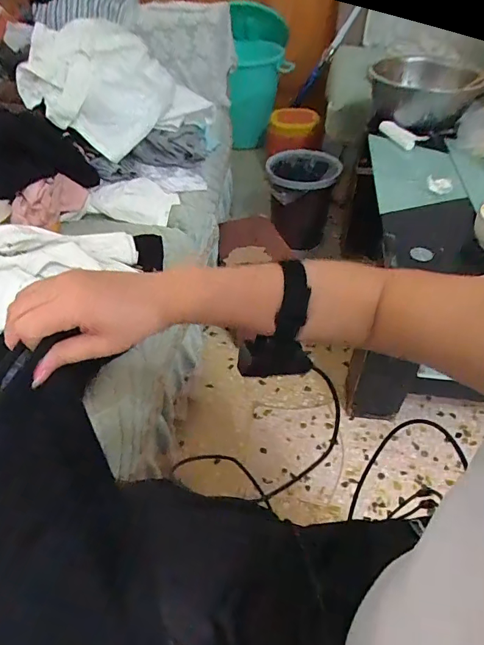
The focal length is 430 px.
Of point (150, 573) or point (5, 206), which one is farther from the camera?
point (5, 206)

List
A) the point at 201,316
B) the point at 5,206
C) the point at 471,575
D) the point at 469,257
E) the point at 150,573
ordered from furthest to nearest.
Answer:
the point at 5,206 → the point at 469,257 → the point at 150,573 → the point at 201,316 → the point at 471,575

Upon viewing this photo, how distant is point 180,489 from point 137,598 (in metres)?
0.112

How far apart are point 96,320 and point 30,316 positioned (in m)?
0.046

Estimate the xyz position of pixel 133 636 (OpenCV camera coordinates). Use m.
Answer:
(-0.106, 0.308, 0.425)

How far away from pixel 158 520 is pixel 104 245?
19.33 inches

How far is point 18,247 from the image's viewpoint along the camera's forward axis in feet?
2.415

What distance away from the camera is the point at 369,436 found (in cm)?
107.9

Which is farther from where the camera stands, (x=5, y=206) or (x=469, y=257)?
(x=5, y=206)

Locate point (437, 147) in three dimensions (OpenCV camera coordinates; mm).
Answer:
(485, -432, 1076)

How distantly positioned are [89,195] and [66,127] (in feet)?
0.557

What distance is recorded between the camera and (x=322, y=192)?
130.0 cm

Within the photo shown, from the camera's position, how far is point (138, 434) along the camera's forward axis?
717 mm

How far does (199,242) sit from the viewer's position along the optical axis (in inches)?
41.55

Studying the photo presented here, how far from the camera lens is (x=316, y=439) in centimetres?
108.9

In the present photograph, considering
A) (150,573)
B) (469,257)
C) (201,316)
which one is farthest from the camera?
(469,257)

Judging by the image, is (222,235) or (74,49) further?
(222,235)

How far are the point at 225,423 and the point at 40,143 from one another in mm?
765

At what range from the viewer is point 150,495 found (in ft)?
1.601

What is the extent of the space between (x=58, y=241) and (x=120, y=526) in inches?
19.72

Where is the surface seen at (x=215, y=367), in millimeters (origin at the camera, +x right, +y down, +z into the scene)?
(-73, 123, 1192)

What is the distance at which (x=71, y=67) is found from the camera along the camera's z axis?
945 mm

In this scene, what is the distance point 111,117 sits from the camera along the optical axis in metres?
0.966
